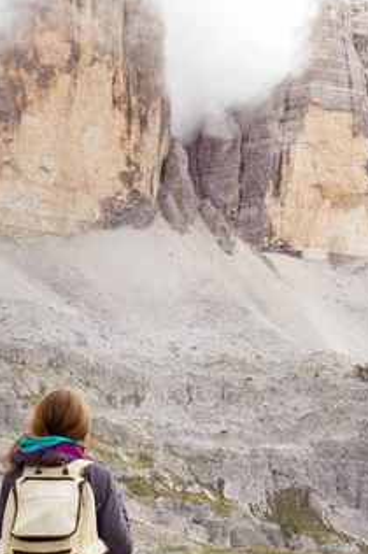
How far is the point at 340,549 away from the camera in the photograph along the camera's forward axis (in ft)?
189

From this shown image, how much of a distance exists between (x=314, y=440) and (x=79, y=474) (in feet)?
220

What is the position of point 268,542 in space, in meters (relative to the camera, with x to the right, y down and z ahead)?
(4.81, 14.95, 56.00)

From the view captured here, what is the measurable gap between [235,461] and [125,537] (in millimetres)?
60343

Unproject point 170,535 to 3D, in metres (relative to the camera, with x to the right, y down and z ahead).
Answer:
(-0.59, 11.94, 45.80)

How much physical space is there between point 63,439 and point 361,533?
2427 inches

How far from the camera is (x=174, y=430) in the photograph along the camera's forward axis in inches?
2879

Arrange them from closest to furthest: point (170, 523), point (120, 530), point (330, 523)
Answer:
point (120, 530) < point (170, 523) < point (330, 523)

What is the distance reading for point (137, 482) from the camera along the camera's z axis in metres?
56.9

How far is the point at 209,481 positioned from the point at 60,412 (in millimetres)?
58628

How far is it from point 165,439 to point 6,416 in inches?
445

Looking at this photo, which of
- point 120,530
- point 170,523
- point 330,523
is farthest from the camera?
point 330,523

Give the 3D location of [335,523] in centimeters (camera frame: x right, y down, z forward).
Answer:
(985, 1596, 6473)

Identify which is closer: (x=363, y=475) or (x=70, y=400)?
(x=70, y=400)

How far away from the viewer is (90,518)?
21.7ft

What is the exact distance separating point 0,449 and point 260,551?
50.2 ft

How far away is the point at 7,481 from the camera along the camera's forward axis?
6.94 m

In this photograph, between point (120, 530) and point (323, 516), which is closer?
point (120, 530)

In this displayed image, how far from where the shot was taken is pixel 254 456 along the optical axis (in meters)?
67.5

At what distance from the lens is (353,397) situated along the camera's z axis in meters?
80.1

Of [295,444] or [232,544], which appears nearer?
[232,544]

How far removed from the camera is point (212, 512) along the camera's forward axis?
180ft

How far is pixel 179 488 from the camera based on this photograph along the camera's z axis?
193 feet
